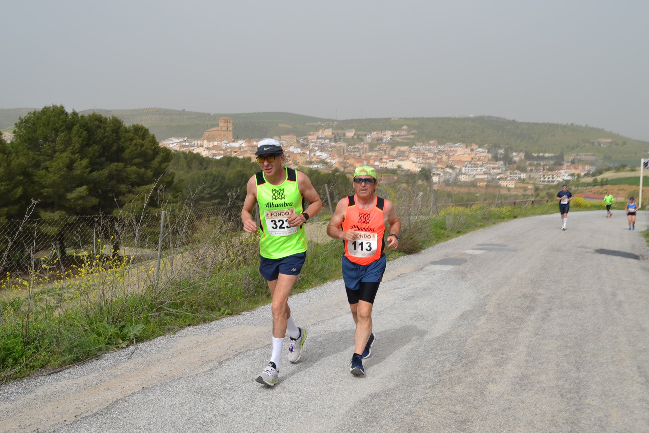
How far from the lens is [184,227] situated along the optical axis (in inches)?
282

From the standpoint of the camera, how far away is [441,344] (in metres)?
5.49

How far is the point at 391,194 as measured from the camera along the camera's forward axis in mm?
15695

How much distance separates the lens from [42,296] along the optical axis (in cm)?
673

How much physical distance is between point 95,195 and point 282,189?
126 feet

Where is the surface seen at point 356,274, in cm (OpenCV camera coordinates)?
(30, 55, 467)

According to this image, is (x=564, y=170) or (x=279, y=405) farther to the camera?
(x=564, y=170)

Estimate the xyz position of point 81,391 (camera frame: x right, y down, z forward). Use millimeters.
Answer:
(-2118, 1531, 4316)

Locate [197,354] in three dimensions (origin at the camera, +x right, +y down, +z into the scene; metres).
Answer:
(-1.33, 1.45, 5.20)

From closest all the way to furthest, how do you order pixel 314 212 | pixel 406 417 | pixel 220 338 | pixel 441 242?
pixel 406 417 → pixel 314 212 → pixel 220 338 → pixel 441 242

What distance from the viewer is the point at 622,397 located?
13.6ft

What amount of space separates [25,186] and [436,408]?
1465 inches

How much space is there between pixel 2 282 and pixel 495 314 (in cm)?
765

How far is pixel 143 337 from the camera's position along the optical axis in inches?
223

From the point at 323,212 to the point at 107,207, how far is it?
30.3 meters

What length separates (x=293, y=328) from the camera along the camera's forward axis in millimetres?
4961

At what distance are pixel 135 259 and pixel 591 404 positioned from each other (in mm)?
5868

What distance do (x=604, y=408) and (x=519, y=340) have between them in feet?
5.65

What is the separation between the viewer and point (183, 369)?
4781mm

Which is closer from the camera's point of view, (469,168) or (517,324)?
(517,324)

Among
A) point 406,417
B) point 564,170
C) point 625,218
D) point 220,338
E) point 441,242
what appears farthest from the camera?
point 564,170

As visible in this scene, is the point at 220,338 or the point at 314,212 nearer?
the point at 314,212

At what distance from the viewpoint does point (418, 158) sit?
57.9m
